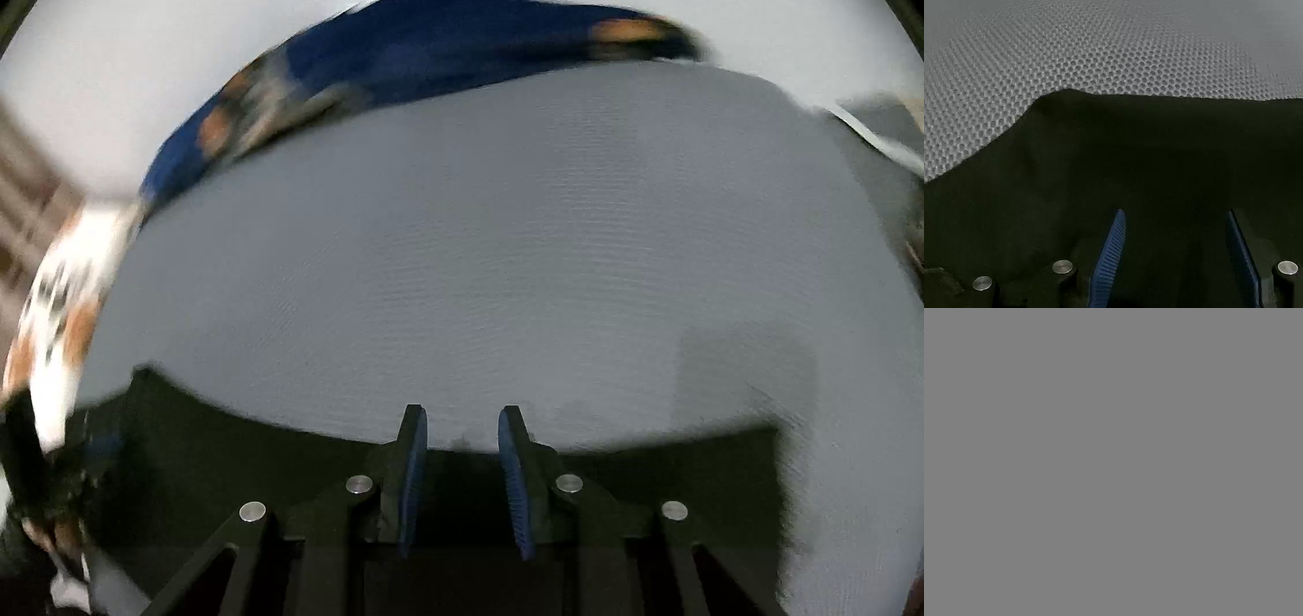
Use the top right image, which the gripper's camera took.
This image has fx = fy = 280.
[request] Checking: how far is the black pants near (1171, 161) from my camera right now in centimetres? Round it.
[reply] About 16 centimetres.
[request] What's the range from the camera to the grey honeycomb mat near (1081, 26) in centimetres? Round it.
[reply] About 22 centimetres.
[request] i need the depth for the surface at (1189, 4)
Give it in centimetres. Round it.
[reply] About 26 centimetres.
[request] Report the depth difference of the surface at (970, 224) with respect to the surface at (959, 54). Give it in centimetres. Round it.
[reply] About -7 centimetres.
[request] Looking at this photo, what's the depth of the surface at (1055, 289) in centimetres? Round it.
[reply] About 7 centimetres.
